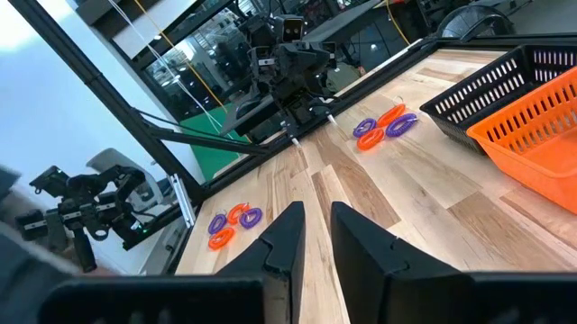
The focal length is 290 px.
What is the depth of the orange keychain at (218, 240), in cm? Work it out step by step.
True size ≈ 5.8 cm
Edges: (209, 247), (234, 230)
Apparent size = √((234 − 209)² + (247 − 230)²) = 30 px
Depth = focal length × true size / apparent size = 290 × 5.8 / 30 = 56.1 cm
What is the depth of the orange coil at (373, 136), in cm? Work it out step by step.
True size ≈ 5.4 cm
Edges: (358, 147), (383, 130)
Apparent size = √((383 − 358)² + (147 − 130)²) = 30 px
Depth = focal length × true size / apparent size = 290 × 5.4 / 30 = 52.2 cm
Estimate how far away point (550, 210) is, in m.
0.246
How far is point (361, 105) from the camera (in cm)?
69.8
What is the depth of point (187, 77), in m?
3.324
